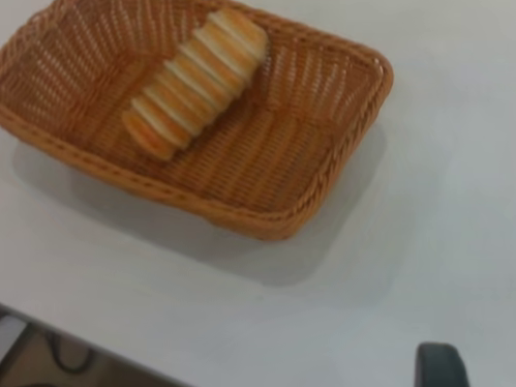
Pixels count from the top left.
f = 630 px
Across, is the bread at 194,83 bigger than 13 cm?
No
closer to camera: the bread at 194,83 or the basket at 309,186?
basket
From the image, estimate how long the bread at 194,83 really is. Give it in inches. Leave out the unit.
5.5
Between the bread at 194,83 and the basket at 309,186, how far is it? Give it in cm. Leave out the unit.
15.6
